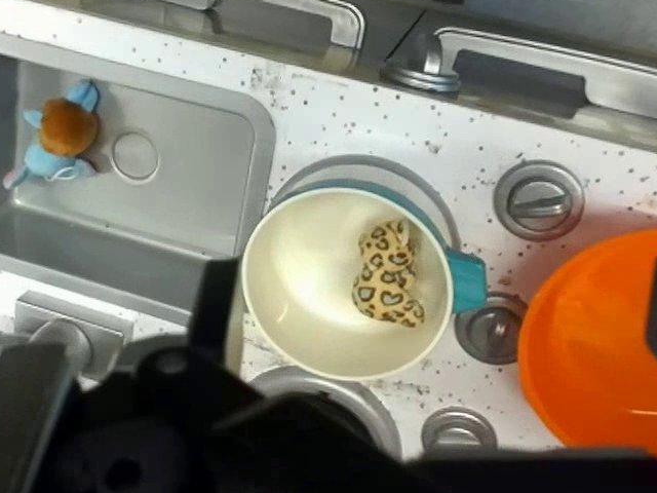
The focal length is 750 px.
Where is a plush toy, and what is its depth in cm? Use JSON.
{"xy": [67, 124], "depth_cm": 55.6}
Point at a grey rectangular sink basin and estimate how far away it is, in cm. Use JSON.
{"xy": [112, 235], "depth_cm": 61.3}
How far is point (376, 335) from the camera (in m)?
0.460
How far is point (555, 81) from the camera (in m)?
0.557
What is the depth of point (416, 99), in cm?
46.1
